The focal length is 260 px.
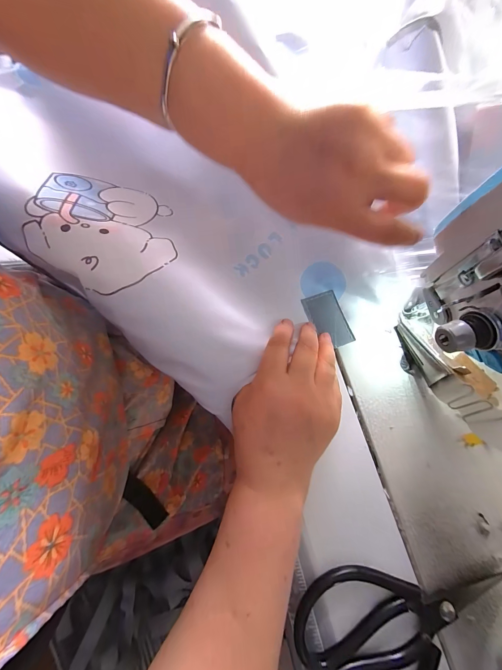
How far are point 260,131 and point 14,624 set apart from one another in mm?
323

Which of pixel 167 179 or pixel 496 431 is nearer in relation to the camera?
pixel 496 431

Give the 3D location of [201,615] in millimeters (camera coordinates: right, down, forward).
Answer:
(-34, 196, 197)

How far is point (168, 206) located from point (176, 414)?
0.299 meters

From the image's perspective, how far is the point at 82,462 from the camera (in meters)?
0.210

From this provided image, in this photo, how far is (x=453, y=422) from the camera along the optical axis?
25.6 cm

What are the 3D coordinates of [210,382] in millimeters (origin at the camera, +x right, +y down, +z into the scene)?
(-35, 41, 241)

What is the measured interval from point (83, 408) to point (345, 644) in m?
0.279

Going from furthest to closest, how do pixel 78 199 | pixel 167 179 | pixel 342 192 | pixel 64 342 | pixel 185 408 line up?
pixel 185 408 > pixel 167 179 > pixel 78 199 > pixel 64 342 > pixel 342 192

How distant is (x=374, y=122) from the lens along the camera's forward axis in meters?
0.143

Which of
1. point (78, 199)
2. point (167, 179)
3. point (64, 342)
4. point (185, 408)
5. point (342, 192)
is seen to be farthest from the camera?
point (185, 408)

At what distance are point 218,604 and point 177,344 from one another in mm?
188

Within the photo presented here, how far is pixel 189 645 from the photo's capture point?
19.3 cm

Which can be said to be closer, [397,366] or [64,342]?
[64,342]

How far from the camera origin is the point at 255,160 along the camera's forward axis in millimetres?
178

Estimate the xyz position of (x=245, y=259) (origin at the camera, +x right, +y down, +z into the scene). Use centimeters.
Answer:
(-0.5, -8.4, 27.7)

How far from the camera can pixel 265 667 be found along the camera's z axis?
179mm

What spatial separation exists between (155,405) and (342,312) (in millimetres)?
274

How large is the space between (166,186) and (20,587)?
333 mm

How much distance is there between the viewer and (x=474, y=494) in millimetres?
244

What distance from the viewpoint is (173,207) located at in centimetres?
27.7

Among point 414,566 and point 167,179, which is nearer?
point 414,566

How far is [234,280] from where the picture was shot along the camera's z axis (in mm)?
262
